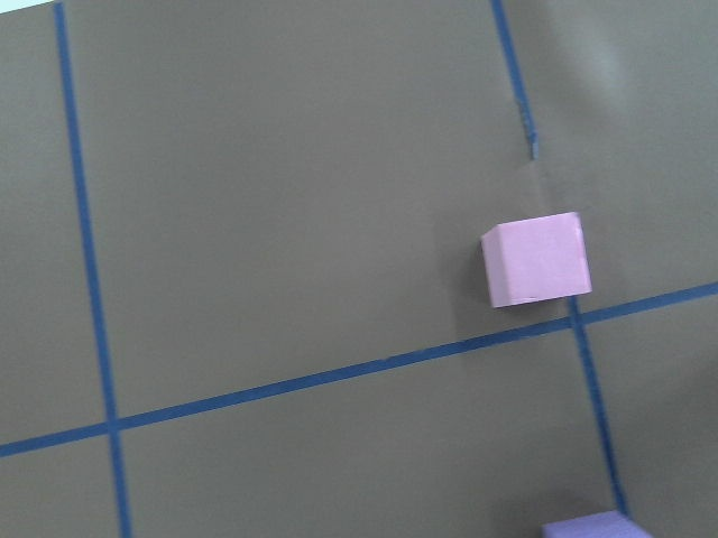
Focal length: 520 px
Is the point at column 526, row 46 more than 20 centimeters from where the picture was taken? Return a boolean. true
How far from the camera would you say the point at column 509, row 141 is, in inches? 18.2 inches
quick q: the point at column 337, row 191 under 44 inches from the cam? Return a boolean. true
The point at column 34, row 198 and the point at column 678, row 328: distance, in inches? 22.3 inches
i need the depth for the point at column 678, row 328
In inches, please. 17.6 inches
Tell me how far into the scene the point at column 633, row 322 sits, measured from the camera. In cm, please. 44.7 centimeters
